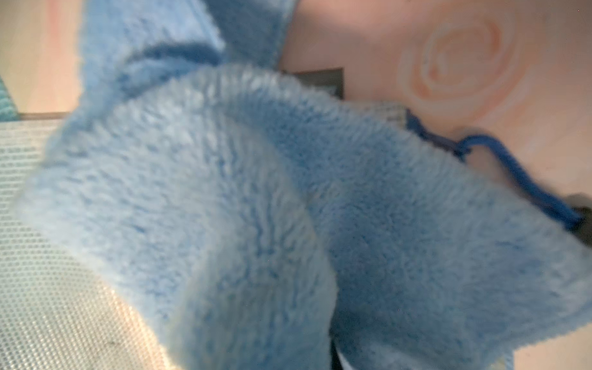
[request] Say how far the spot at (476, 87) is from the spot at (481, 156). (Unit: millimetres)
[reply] 22 millimetres
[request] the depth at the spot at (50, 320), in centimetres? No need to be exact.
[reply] 10 centimetres
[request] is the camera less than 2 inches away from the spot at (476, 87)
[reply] no
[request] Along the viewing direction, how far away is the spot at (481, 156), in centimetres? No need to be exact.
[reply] 8 centimetres
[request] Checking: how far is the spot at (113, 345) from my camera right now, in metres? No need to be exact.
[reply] 0.11 metres
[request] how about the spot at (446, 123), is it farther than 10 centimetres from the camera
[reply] no
